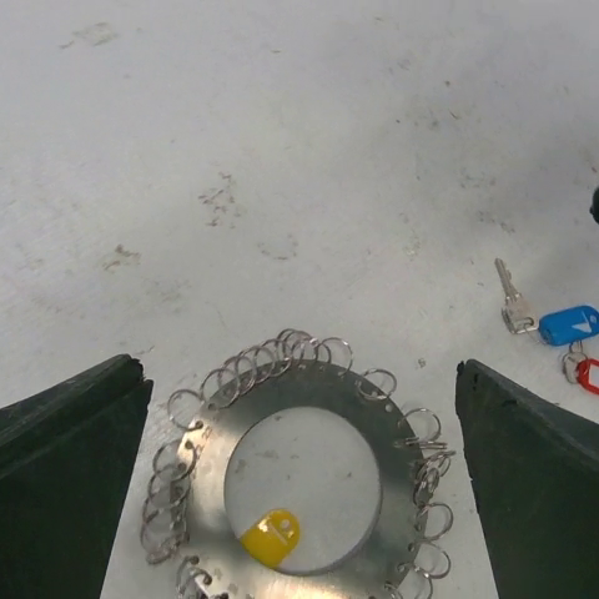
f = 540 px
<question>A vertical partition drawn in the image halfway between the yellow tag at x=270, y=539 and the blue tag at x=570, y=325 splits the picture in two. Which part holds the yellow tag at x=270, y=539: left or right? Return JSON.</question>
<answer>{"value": "left"}</answer>
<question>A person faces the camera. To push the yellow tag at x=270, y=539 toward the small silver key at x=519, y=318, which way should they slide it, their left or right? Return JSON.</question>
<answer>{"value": "left"}</answer>
